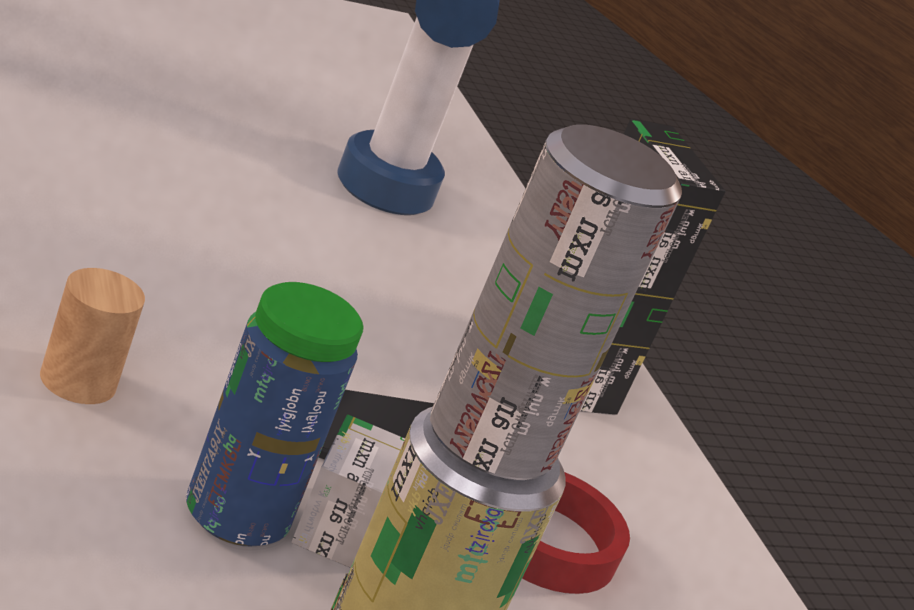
distance the cylinder near [91, 336] and the spot at [368, 162] Answer: Estimated: 42.1 centimetres.
Quick one: depth of the can near [553, 301]? Answer: Looks like 66.3 centimetres.
Does the box near [348, 491] or the spot at [770, 186] sit farther from the camera? Answer: The spot at [770, 186] is the farther one.
Say whether the spot at [451, 8] sits closer to the lens than the cylinder near [91, 336] does. Reply YES or NO. Answer: NO
